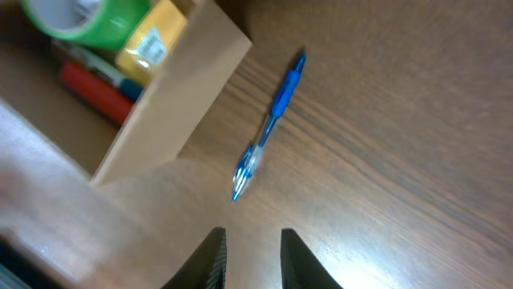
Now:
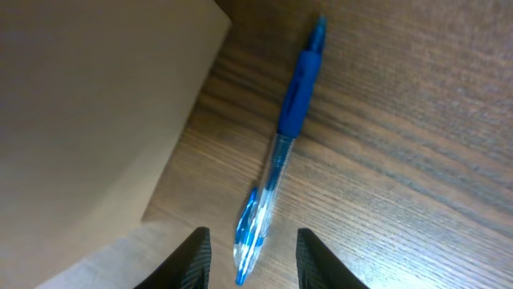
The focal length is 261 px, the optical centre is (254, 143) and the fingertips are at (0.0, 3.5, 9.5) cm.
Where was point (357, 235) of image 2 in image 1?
[306, 180]
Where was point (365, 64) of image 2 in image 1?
[324, 83]
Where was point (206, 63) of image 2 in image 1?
[233, 65]
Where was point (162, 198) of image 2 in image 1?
[192, 144]
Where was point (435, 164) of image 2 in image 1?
[353, 144]
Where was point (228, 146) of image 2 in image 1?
[238, 117]
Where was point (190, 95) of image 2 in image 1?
[221, 84]
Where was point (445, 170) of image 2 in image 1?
[357, 148]
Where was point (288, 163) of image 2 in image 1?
[273, 132]
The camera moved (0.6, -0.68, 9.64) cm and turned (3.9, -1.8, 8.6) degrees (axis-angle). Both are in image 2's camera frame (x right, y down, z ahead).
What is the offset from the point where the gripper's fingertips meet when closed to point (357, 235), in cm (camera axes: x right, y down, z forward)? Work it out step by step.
Match in image 1: (306, 180)
Lens distortion: small
Without the rotation = (306, 180) rotated by (-3.9, 1.8, -8.6) degrees = (322, 190)
Disparity in y = 190 - 235 = -45 px
Pixels from centre = 190 - 143 = 47 px
Depth = (focal length * move down - pixels from centre * move ahead) / disparity = (261 * (-0.68) - 47 * 9.64) / (-45) = (-177.48 - 453.08) / (-45) = -630.56 / (-45) = 14.0 cm
Right of the camera = (x - centre x) * depth / focal length = (357 - 254) * 14.0 / 261 = 5.5 cm
Down from the camera = (y - centre y) * depth / focal length = (235 - 143) * 14.0 / 261 = 4.9 cm
From the fingertips = (right, down, depth) - fingertips = (5.5, 4.9, 14.0) - (0.0, 3.5, 9.5) = (5.5, 1.4, 4.5) cm
Between the fingers? no
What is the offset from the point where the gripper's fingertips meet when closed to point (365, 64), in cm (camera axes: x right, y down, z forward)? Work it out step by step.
Match in image 1: (324, 83)
Lens distortion: small
Without the rotation = (324, 83) rotated by (-3.9, 1.8, -8.6) degrees = (323, 91)
Disparity in x = 323 - 365 = -42 px
Pixels from centre = 323 - 254 = 69 px
Depth = (focal length * move right - pixels from centre * move ahead) / disparity = (261 * 0.6 - 69 * 9.64) / (-42) = (156.6 - 665.16) / (-42) = -508.56 / (-42) = 12.1 cm
Right of the camera = (x - centre x) * depth / focal length = (365 - 254) * 12.1 / 261 = 5.1 cm
Down from the camera = (y - centre y) * depth / focal length = (64 - 143) * 12.1 / 261 = -3.7 cm
From the fingertips = (right, down, depth) - fingertips = (5.1, -3.7, 12.1) - (0.0, 3.5, 9.5) = (5.1, -7.2, 2.6) cm
Between the fingers? no
